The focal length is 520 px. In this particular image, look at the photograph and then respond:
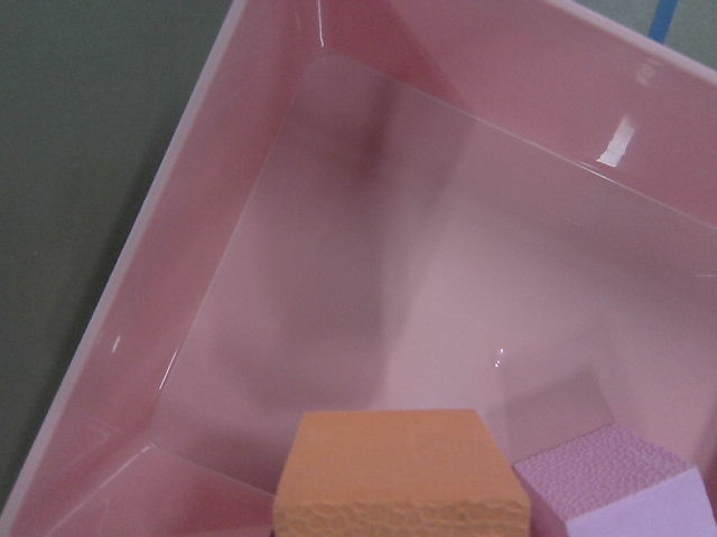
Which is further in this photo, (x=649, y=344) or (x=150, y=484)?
(x=649, y=344)

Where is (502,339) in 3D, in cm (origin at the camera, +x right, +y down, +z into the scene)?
(7.5, 3.6, 27.2)

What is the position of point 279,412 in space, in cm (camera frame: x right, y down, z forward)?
(-4.0, 7.3, 26.7)

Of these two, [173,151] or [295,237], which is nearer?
[173,151]

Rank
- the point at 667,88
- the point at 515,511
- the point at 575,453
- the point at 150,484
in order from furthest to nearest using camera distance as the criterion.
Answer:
the point at 575,453 → the point at 150,484 → the point at 667,88 → the point at 515,511

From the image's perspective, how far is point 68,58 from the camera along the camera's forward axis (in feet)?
0.865

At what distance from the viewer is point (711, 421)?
27.8 cm

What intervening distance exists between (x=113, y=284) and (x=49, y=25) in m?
0.182

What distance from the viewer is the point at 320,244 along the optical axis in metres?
0.268

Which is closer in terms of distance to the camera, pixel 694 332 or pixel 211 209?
pixel 211 209

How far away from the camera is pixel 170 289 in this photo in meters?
0.214

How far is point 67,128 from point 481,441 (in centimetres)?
25.2

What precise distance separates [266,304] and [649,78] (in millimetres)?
193

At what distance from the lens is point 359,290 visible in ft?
0.882

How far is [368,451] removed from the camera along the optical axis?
0.409 feet

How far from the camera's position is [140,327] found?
7.84 inches

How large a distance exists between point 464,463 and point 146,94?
0.788 feet

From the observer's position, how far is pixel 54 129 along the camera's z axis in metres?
0.263

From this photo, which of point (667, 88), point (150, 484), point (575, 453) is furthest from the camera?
point (575, 453)

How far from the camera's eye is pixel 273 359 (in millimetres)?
266

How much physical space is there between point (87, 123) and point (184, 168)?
12.5 cm

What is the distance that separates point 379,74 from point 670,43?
161 millimetres

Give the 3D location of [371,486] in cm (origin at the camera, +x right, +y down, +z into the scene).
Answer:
(0.3, 4.6, 11.0)
